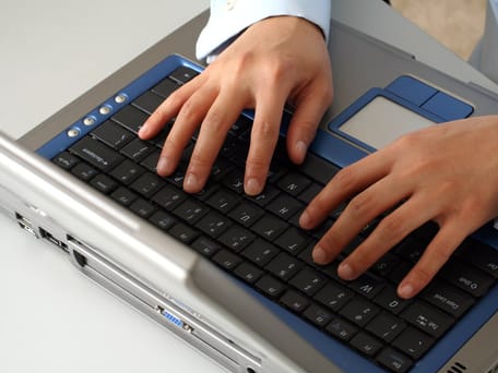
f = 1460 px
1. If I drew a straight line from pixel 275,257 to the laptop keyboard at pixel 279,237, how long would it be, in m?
My estimate is 0.018 meters.
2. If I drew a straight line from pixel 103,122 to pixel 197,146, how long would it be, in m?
My estimate is 0.080 meters.
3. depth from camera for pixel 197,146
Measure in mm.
That's 1001 millimeters.
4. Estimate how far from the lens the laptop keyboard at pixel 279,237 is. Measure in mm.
The depth is 957 millimeters.
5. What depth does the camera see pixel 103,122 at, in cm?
Somewhere near 103.8 centimeters.
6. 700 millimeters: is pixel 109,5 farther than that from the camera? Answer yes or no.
yes
